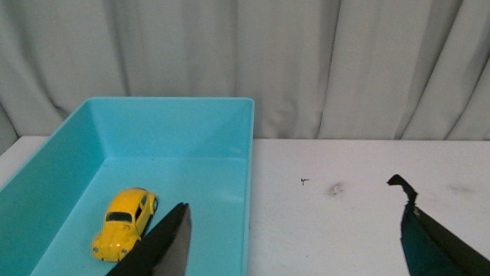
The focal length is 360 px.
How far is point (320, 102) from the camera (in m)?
0.567
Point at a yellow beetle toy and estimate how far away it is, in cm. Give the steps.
Position in the image: (124, 223)
Edge pixels: (105, 261), (142, 188)
Span in the image = √((142 − 105)² + (261 − 188)²) = 82 px
True span ≈ 9.0 cm
Depth = focal length × true span ÷ span in the image = 360 × 9.0 ÷ 82 = 39.5 cm
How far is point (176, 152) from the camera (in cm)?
55.3
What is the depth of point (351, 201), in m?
0.486
